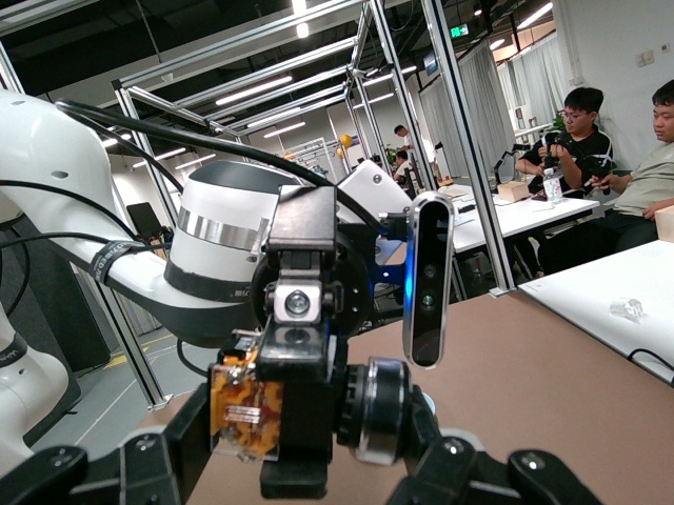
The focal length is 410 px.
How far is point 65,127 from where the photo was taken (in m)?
0.382

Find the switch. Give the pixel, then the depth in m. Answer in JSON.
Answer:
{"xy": [243, 410], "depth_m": 0.127}

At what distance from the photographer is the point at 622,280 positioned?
106.5cm

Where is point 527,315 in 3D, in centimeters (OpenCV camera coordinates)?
(48.8, 15.9, 105.7)

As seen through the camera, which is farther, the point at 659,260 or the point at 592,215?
the point at 592,215

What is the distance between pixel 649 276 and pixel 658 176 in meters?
1.057

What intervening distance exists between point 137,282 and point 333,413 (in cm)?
26.6

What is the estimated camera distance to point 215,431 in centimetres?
13.0

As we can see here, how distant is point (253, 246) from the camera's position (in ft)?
0.938

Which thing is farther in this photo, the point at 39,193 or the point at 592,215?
the point at 592,215

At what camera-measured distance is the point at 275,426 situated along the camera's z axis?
12.7cm

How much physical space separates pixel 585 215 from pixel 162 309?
2.079 m

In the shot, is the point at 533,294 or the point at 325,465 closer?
the point at 325,465

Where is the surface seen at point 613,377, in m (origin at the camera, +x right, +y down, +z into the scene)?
(0.501, 0.225, 0.738)

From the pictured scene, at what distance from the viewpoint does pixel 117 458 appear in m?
0.111

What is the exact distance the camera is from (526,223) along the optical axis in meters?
1.946

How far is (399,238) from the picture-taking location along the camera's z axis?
8.97 inches

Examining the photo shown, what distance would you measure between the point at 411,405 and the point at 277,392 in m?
0.045
